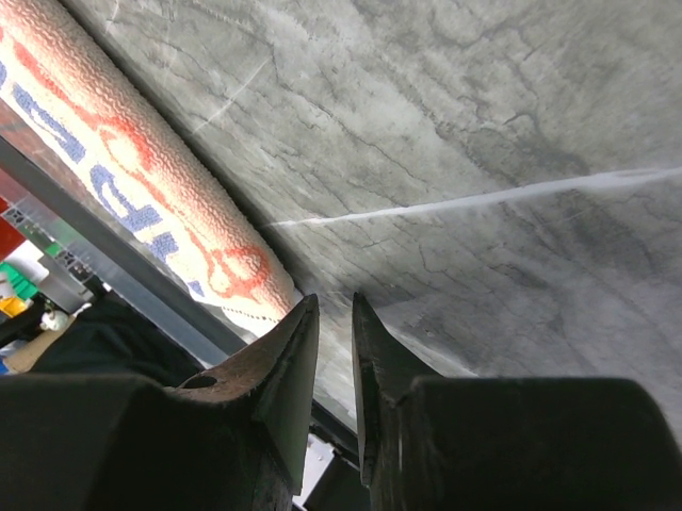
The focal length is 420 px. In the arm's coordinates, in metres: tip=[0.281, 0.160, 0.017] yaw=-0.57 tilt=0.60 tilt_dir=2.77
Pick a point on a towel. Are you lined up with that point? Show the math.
Towel: at (60, 82)
Where the gripper would land if lowered vertically: (344, 292)
Error right in the image ≈ -0.097 m
Error up in the image ≈ 0.057 m
Image right, in the arm's axes = (cos(yaw), sin(yaw)) = (cos(-0.57), sin(-0.57)) = (0.842, -0.540)
Image up, in the arm's axes = (-sin(yaw), cos(yaw)) = (0.540, 0.842)
Move = error right * image right + error up * image up = -0.097 * (0.842, -0.540) + 0.057 * (0.540, 0.842) = (-0.051, 0.100) m
Target = tip + move = (0.281, 0.160) + (-0.051, 0.100) = (0.230, 0.260) m
Length of the move = sqrt((-0.051)^2 + 0.100^2) = 0.112 m
Lined up (within 0.02 m)? 0.112 >= 0.02, so no
